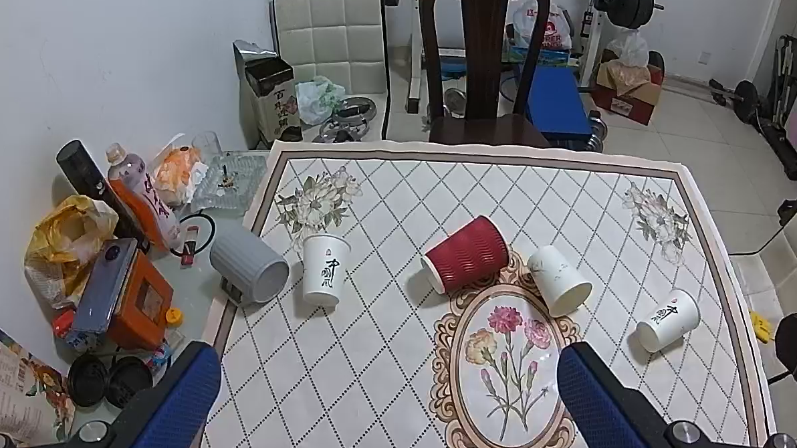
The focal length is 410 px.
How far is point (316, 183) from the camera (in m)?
0.766
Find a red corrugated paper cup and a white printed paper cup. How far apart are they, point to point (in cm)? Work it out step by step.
Red corrugated paper cup: pixel (466, 254), depth ≈ 56.4 cm
White printed paper cup: pixel (325, 271), depth ≈ 57.4 cm
Gap across the image ≈ 19.8 cm
Depth gap = 57.4 − 56.4 = 1.0 cm
Total distance = √(gap across the image² + depth gap²) = √(19.8² + 1.0²) = 19.8 cm
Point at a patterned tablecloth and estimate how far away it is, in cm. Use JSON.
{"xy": [357, 406], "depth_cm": 50.2}
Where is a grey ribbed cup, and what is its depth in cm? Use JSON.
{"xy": [248, 263], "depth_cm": 56.5}
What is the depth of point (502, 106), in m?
1.702
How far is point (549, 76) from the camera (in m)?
1.857
